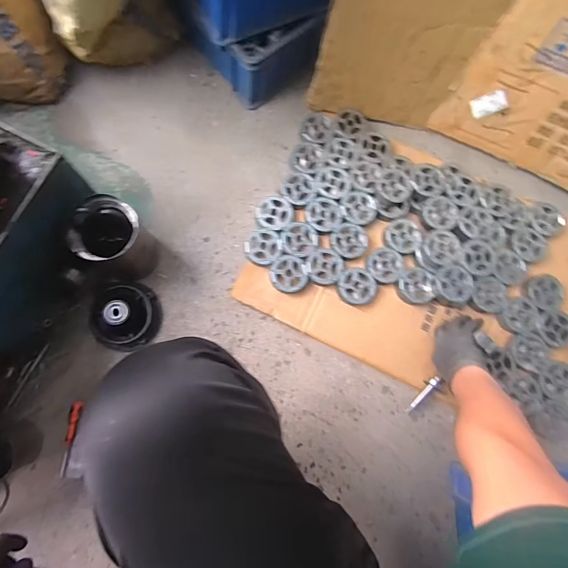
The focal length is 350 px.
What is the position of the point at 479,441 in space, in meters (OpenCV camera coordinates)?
(0.218, 0.178, 0.406)

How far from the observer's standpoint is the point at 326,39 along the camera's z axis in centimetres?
74.3

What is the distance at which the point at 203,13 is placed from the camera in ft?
2.229

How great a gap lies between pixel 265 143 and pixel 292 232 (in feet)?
0.831

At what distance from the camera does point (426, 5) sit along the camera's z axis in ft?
2.293

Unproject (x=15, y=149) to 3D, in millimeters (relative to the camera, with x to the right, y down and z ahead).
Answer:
(-408, -204, 516)

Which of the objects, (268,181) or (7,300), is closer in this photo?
(7,300)

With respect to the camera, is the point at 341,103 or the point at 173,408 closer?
the point at 173,408

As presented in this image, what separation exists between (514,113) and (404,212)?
0.324 m

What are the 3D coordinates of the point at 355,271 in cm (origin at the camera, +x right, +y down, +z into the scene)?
(15.1, -2.5, 77.4)

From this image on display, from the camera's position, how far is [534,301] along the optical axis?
0.808 metres

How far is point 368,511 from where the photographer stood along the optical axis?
2.339 feet

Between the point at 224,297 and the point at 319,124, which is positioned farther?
the point at 319,124

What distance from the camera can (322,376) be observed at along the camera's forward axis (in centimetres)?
75.8

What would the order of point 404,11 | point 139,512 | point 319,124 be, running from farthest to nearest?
point 319,124 → point 404,11 → point 139,512

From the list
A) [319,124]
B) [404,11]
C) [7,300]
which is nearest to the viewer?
[7,300]

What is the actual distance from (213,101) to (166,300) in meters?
0.500

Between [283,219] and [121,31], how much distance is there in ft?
1.786

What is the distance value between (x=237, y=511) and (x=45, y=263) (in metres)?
0.508

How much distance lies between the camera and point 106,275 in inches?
28.70

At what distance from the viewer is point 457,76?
803mm

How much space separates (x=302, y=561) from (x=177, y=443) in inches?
6.70

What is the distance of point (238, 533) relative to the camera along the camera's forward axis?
29.2cm
